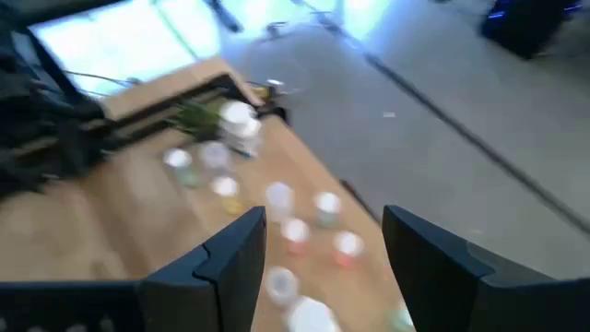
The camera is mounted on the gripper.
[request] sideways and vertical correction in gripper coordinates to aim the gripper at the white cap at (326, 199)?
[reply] Right by 0.8in; down by 4.3in
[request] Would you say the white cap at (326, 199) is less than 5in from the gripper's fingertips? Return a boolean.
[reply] False
